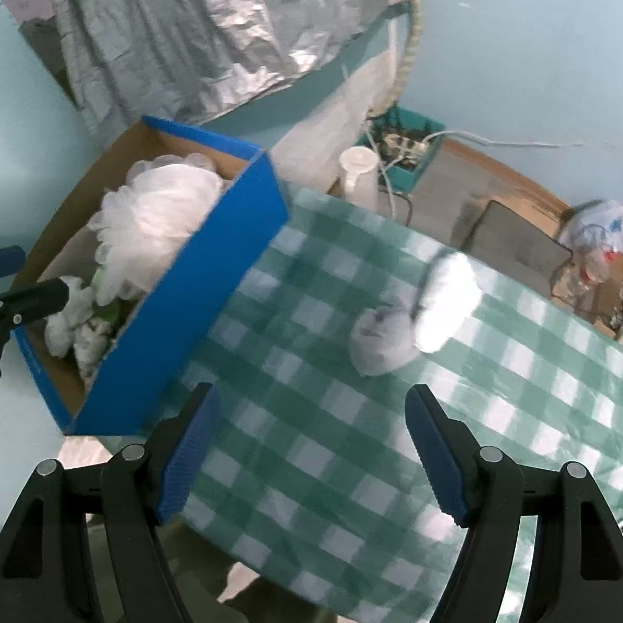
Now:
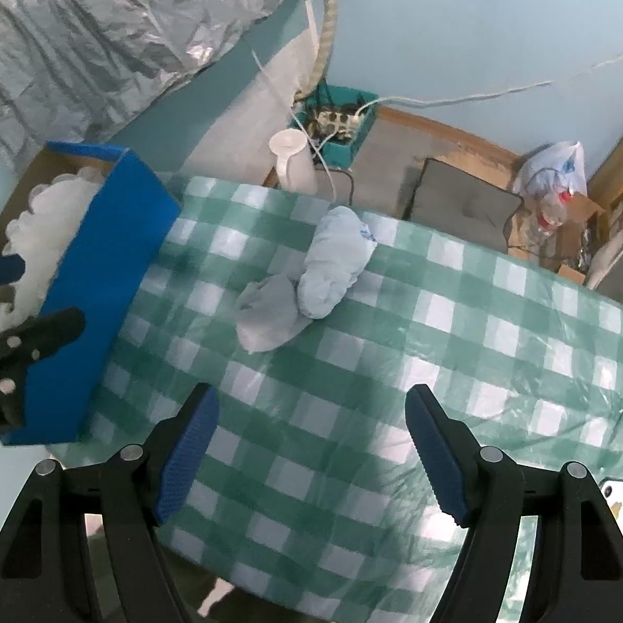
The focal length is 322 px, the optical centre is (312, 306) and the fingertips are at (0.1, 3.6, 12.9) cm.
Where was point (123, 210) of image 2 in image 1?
[244, 211]
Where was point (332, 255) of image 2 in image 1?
[449, 299]
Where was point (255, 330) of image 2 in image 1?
[372, 355]
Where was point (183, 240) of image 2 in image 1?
[291, 250]
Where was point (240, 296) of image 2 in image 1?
[358, 320]
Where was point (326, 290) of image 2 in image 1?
[439, 329]
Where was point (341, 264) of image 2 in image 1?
[457, 308]
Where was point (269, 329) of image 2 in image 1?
[384, 357]
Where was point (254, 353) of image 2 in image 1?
[365, 376]
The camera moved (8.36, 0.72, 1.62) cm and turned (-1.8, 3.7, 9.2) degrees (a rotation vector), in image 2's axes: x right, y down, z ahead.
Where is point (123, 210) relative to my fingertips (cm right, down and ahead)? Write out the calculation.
Match in image 1: (244, 211)
Lens distortion: too large to triangulate
Estimated depth: about 25.1 cm
Right of the camera: about -17.5 cm
Down from the camera: about -8.8 cm
Offset = (right, down, depth) - fingertips = (-17.5, -8.8, 25.1) - (0.1, 3.6, 12.9) = (-17.6, -12.4, 12.2) cm
Between the fingers? no
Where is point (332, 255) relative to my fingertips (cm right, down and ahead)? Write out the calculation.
Match in image 1: (449, 299)
Lens distortion: too large to triangulate
Estimated depth: about 24.9 cm
Right of the camera = (x - centre x) * depth / focal length = (332 - 312) * 24.9 / 322 = 1.5 cm
Down from the camera = (y - centre y) * depth / focal length = (255 - 306) * 24.9 / 322 = -3.9 cm
Offset = (right, down, depth) - fingertips = (1.5, -3.9, 24.9) - (0.1, 3.6, 12.9) = (1.4, -7.5, 12.0) cm
Between the fingers? no
